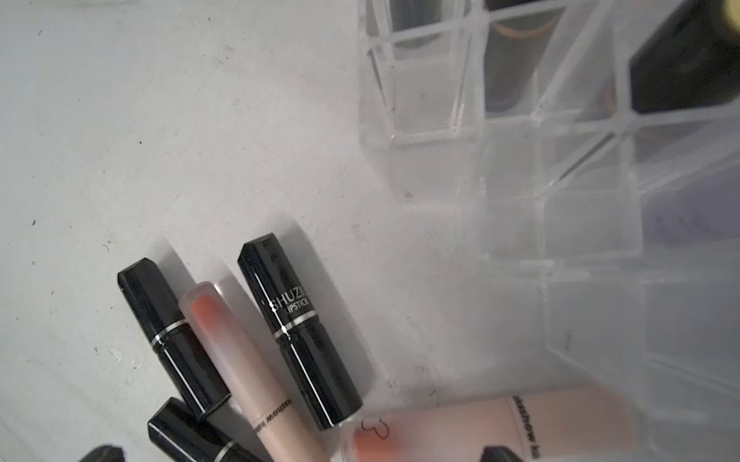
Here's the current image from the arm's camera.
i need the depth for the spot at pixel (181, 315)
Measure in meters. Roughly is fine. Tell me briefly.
The spot at pixel (181, 315) sits about 0.16 m away.
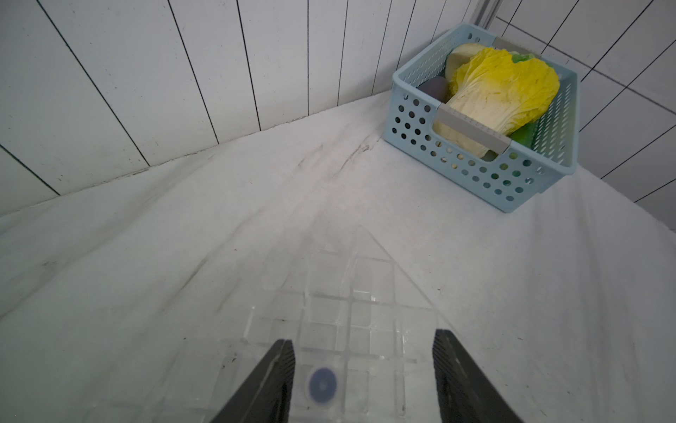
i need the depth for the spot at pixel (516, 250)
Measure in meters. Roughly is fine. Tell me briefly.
The spot at pixel (516, 250) sits about 0.27 m away.
